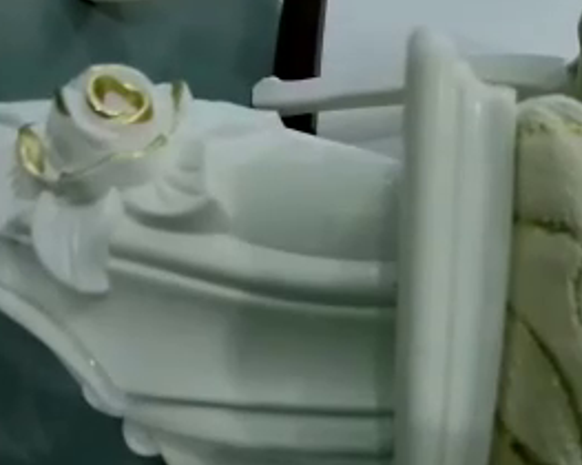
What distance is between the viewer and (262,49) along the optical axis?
2.318ft

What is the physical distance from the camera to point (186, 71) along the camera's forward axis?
575 mm

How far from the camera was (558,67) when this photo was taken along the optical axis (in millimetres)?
433

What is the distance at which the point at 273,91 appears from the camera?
2.060ft

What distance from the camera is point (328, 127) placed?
0.673 metres

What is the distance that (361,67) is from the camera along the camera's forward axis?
2.148 feet

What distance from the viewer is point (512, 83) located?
18.27 inches

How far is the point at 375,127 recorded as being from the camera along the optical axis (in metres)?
0.639

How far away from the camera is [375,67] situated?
64.3 cm
